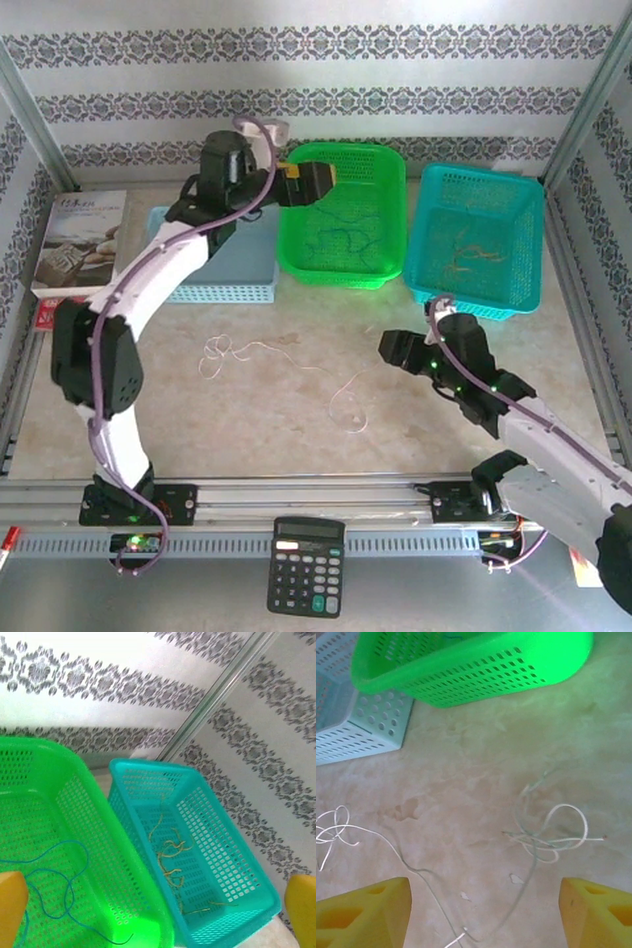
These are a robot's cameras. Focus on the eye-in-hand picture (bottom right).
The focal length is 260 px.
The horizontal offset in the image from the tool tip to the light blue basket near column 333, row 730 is 178 mm left.
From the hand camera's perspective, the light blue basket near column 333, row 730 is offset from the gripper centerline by 7 mm up.
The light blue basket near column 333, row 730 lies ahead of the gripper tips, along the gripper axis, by 238 mm.
